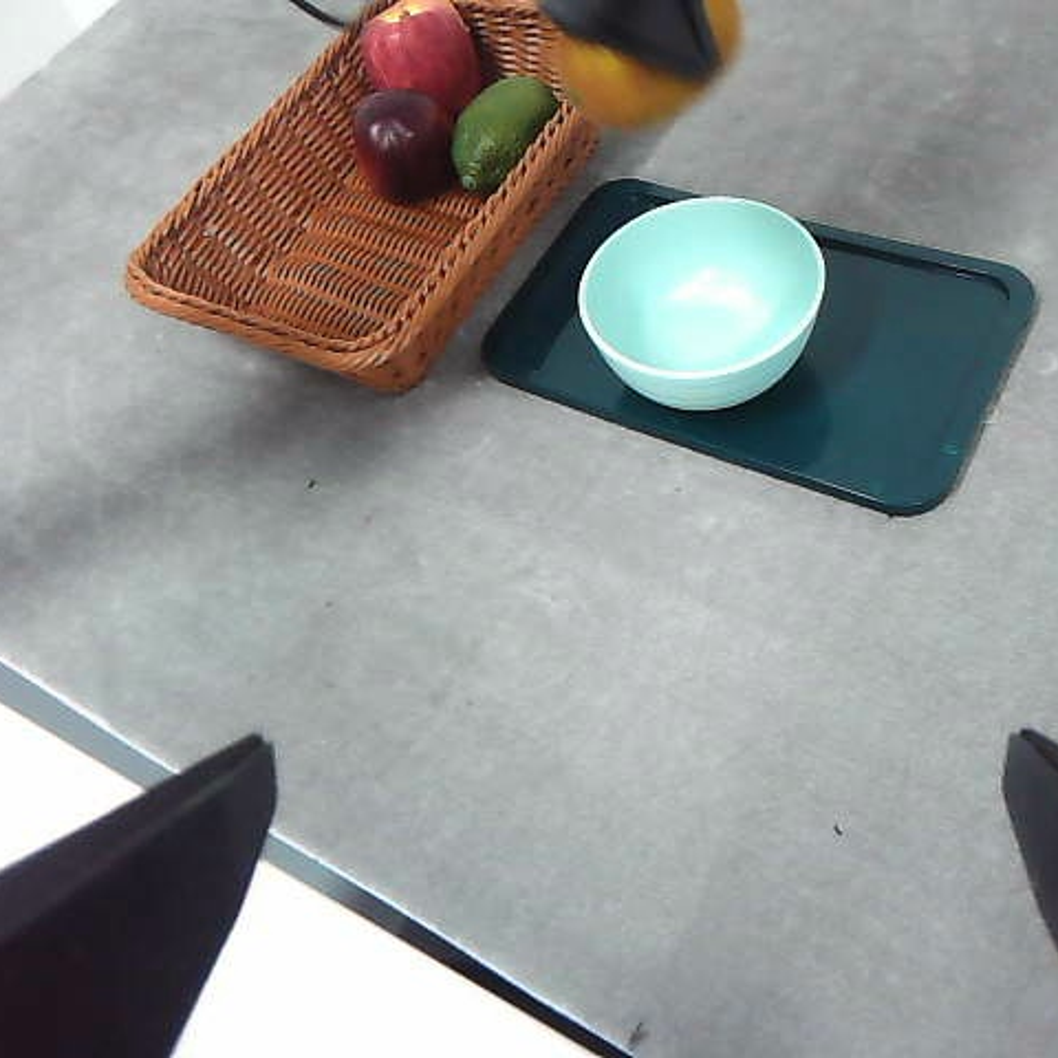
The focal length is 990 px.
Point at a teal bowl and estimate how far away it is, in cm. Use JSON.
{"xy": [702, 292], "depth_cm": 53.0}
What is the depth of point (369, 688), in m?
0.461
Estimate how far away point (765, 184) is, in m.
0.598
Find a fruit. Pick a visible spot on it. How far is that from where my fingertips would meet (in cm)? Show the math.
Where the fingertips would meet: pixel (647, 764), depth ≈ 12.3 cm
Fruit: pixel (417, 45), depth ≈ 60.5 cm
Ahead = object depth − fingertip depth = 60.5 − 12.3 = 48.2 cm
Right of the fingertips ≈ -13.5 cm
Down from the fingertips ≈ -32.1 cm
Straight-line distance = √(ahead² + right² + down²) = √(48.2² + (-13.5)² + (-32.1)²) = 59.5 cm
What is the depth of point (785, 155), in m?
0.608
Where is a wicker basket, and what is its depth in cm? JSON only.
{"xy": [281, 254], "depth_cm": 61.6}
